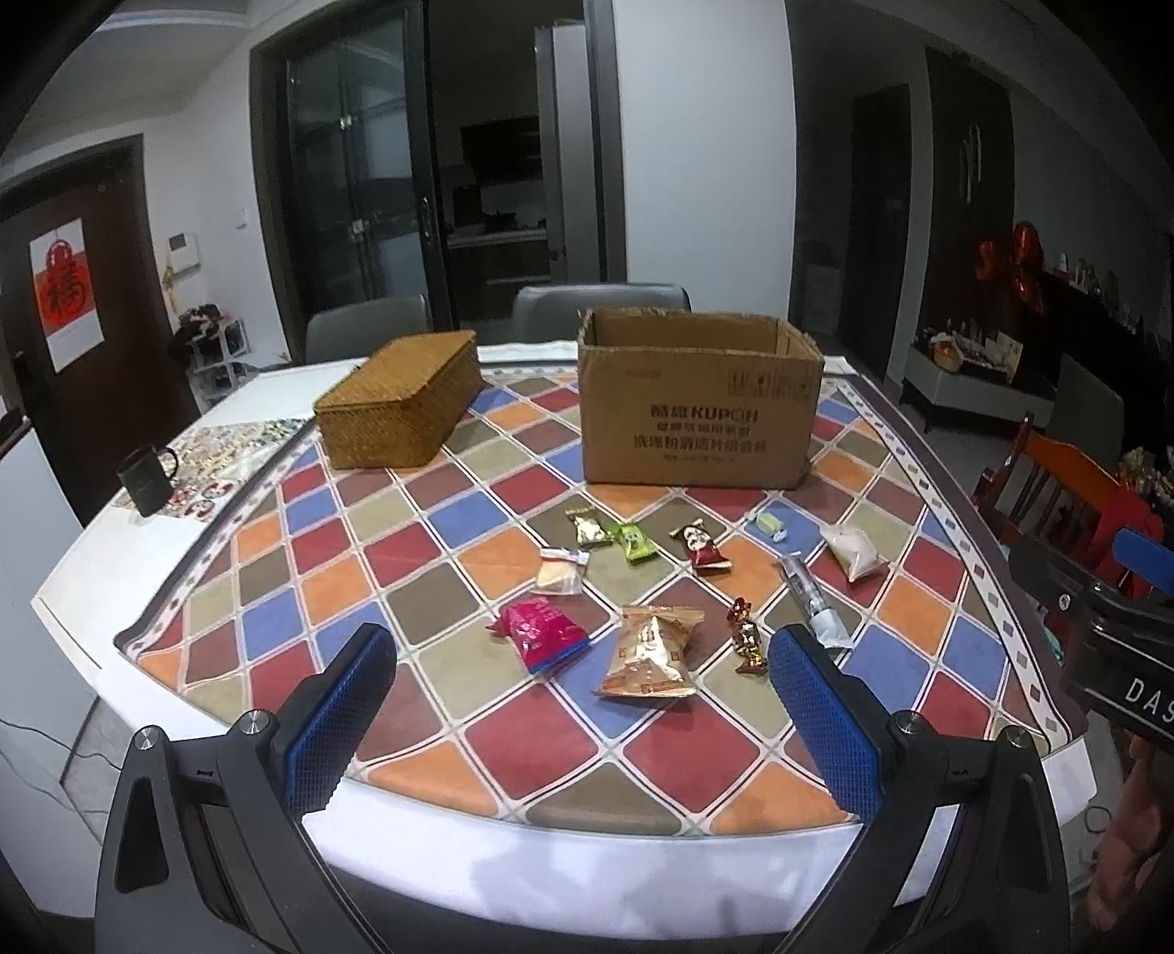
Query: Is the grey stick sachet @ 811,599 closer to the right or left edge of the photo?
Result: right
Query: Tap the pale green candy @ 769,523 on its right side, camera view. Does the pale green candy @ 769,523 end up closer or farther, relative to the small white packet @ 562,573?
Result: closer
Query: Suppose a depth-based mist overlay is applied to the picture. Which of the gold packet @ 650,654 or the gold-wrapped sweet @ 589,527 would be hidden more by the mist?
Result: the gold-wrapped sweet
Query: To bring the grey stick sachet @ 811,599 into the middle of the view after focusing on the gold-wrapped sweet @ 589,527, should I tell the operator to pan left or right?
Result: right
